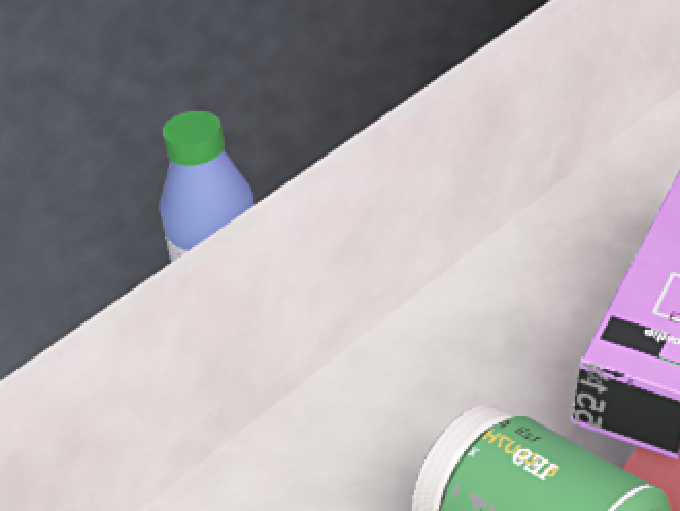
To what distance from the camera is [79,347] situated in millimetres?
845

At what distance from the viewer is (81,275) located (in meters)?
1.08

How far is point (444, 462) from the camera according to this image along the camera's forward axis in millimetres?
784

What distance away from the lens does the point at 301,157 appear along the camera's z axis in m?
1.15

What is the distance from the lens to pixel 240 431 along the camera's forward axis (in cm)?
95.8

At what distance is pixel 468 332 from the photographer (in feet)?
3.27

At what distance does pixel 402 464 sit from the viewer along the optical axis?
0.93 m
